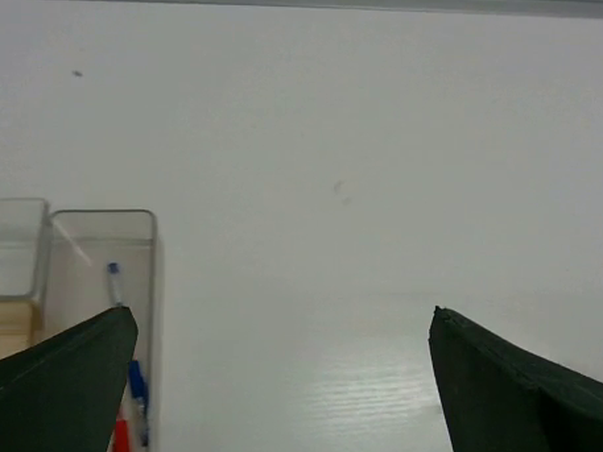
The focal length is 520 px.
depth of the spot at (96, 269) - 43.1 centimetres
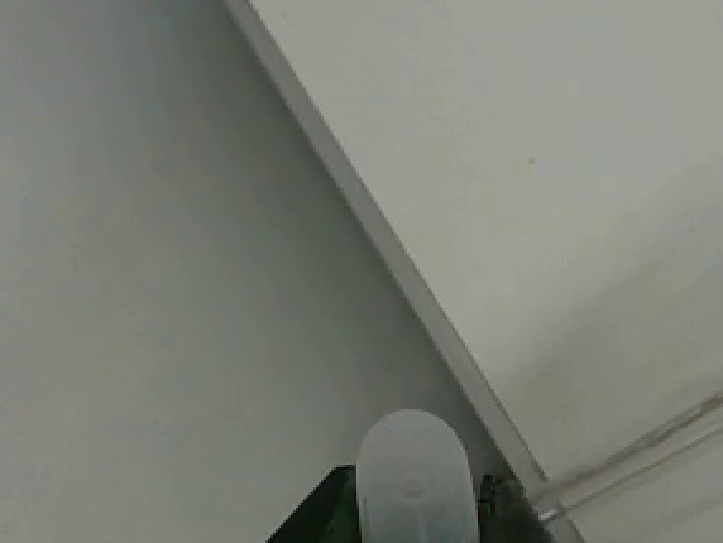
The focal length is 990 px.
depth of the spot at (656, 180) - 25.7 centimetres
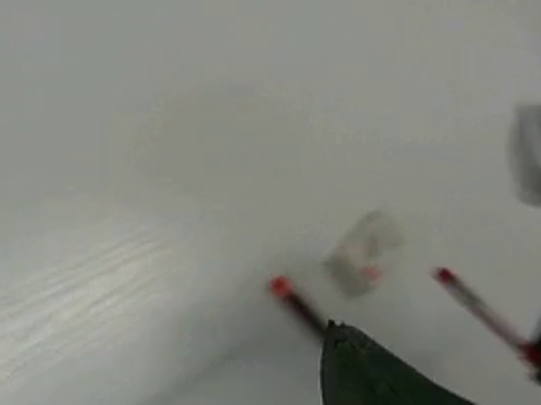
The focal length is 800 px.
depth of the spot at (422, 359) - 52.3 centimetres
